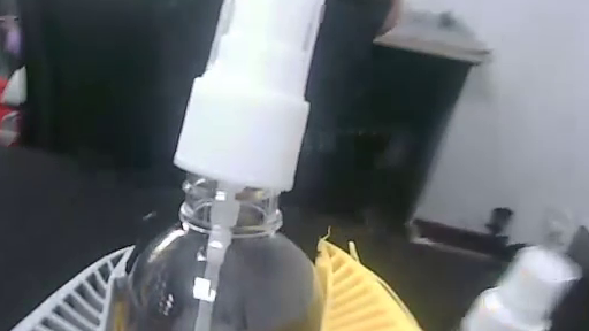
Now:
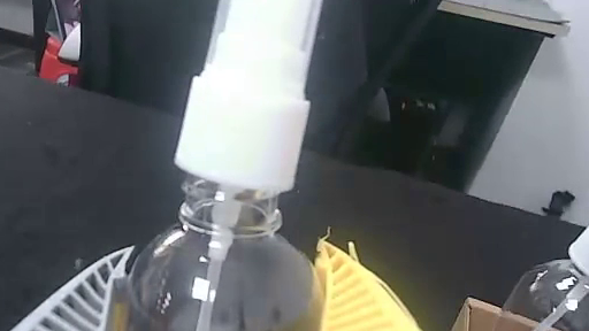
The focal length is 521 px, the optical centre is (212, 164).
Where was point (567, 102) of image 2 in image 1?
[497, 125]
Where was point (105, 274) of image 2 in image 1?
on the gripper
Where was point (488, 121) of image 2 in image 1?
[425, 145]
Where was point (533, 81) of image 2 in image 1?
[464, 106]
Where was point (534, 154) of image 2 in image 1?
[469, 175]
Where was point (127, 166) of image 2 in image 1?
[69, 228]
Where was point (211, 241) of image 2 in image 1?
moved
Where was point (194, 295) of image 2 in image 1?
moved
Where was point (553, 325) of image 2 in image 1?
out of view
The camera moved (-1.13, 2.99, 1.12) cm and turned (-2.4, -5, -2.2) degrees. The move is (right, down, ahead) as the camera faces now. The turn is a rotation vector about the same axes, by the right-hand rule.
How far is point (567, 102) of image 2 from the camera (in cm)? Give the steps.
In image 1: (497, 125)
Lens distortion: small
Corrected for the turn = (497, 125) rotated by (2.4, 5, 2.2) degrees = (562, 113)
Shift in y = 113 − 102 = 11 px
Pixels from centre = 113 − 164 = -51 px
Depth = (focal length × move down − pixels from centre × move ahead) / shift = (521 × 2.99 − (-51) × 1.12) / 11 = (1557.79 − (-57.12)) / 11 = 1614.91 / 11 = 146.8 cm
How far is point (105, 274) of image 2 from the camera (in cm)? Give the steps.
In image 1: it moves with the camera, so can't triangulate
Depth by eye ≈ 11.1 cm
